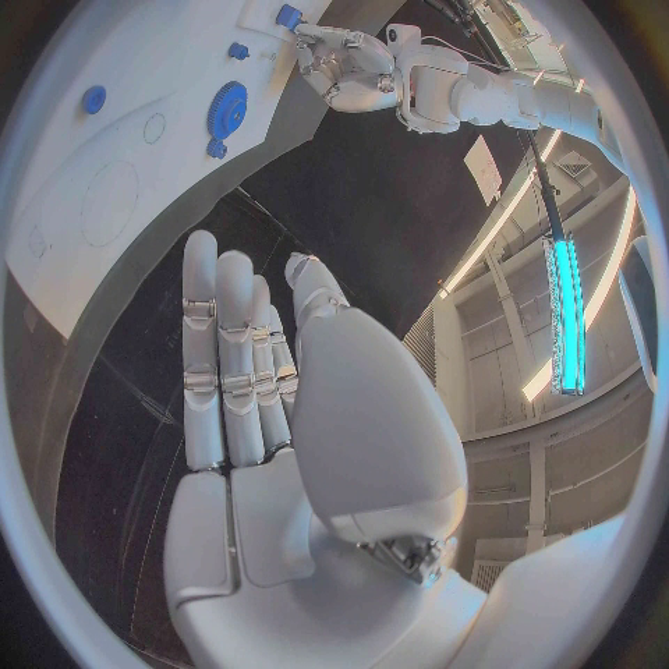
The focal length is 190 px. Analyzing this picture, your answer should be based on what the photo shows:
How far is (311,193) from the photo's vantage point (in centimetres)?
83.3

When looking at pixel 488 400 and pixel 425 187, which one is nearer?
pixel 425 187

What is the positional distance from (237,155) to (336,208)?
71.1cm

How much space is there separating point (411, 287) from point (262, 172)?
38.31 inches

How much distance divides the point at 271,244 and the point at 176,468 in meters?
0.853

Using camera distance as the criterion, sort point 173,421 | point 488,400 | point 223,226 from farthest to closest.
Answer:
point 488,400 > point 223,226 > point 173,421

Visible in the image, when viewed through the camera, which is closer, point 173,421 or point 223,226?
point 173,421

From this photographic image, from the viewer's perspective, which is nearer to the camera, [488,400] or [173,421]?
[173,421]

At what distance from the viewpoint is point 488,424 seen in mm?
1792

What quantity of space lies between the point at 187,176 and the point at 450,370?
2.355m

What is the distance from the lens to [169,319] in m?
0.547

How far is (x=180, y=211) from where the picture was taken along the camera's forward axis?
0.185m

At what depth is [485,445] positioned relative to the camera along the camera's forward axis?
139.3cm

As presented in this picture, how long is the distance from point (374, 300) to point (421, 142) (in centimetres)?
77.3

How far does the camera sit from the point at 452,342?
2123 mm

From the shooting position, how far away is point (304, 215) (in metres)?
0.875

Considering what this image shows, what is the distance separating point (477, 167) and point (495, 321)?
2245 millimetres

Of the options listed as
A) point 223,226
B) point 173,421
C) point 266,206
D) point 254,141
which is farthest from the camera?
point 266,206

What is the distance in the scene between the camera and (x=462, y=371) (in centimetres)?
209.2

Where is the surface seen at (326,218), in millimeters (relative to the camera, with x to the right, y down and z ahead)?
(-10, -469, 889)

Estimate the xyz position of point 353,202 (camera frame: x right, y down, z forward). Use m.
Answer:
(0.123, -0.529, 0.861)

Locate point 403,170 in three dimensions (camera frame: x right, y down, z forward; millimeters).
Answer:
(385, -674, 792)

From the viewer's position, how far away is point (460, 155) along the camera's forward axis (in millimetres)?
726
